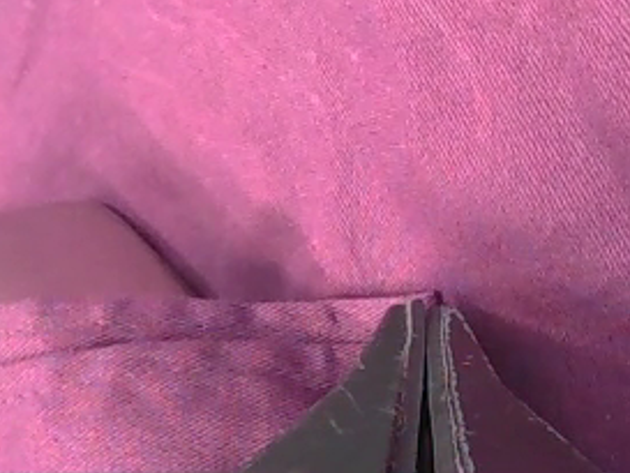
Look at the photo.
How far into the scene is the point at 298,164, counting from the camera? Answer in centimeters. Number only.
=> 16.4
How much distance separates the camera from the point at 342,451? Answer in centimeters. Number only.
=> 8.7
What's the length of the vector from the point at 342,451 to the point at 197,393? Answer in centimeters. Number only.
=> 6.7
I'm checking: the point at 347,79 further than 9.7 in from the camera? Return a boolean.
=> False
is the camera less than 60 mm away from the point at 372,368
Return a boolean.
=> False
